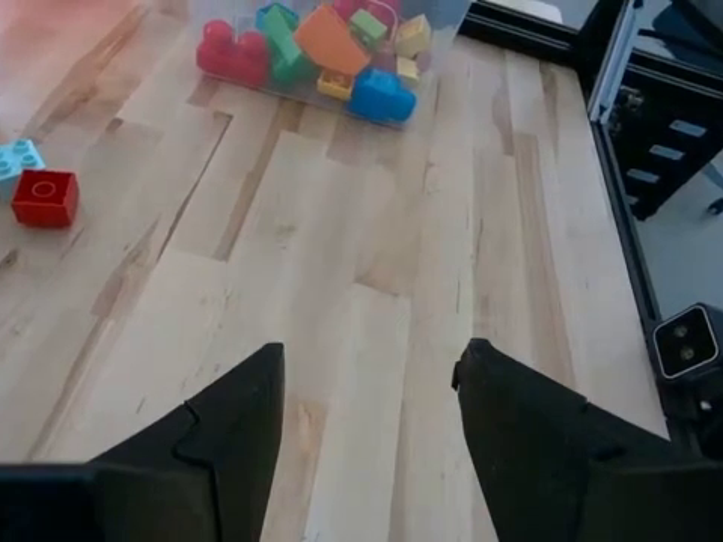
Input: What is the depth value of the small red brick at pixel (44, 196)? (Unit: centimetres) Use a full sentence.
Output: In this image, the depth of the small red brick at pixel (44, 196) is roughly 29.7 cm.
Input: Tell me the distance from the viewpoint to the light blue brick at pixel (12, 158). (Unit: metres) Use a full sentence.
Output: The light blue brick at pixel (12, 158) lies at roughly 0.310 m from the camera.
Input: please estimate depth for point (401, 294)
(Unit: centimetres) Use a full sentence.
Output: Point (401, 294) sits 35.3 cm from the camera.
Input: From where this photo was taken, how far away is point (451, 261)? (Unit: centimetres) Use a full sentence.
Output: Looking through the camera, point (451, 261) is about 38.6 cm away.
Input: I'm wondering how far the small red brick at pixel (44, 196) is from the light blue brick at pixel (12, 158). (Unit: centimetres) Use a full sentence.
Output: Measured point to point, the light blue brick at pixel (12, 158) and the small red brick at pixel (44, 196) are 4.4 cm apart.
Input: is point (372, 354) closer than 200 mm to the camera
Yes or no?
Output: no
